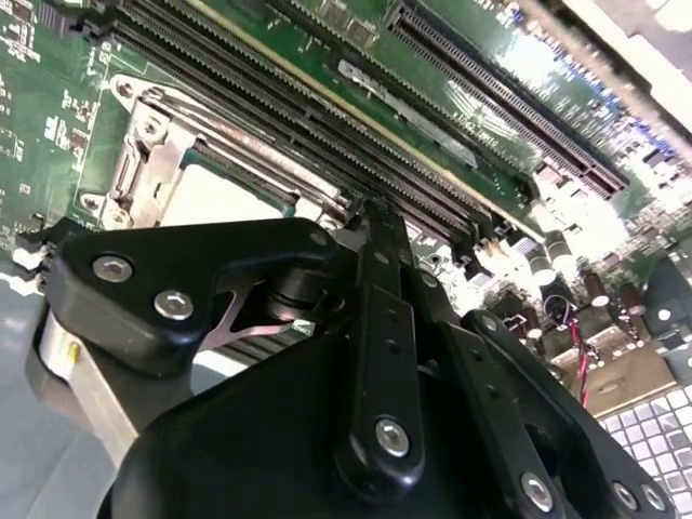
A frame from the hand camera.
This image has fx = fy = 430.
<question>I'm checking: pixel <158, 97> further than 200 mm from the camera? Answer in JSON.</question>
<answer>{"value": false}</answer>
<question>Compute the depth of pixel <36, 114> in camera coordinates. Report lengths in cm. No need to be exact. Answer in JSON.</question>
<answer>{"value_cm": 15}</answer>
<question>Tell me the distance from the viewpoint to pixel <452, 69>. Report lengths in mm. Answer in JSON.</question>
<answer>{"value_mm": 115}</answer>
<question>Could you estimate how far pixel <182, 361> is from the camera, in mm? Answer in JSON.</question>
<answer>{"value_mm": 74}</answer>
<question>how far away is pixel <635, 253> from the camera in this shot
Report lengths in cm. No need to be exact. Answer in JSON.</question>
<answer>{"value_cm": 16}</answer>
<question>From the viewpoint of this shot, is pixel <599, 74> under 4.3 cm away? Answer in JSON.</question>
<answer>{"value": false}</answer>
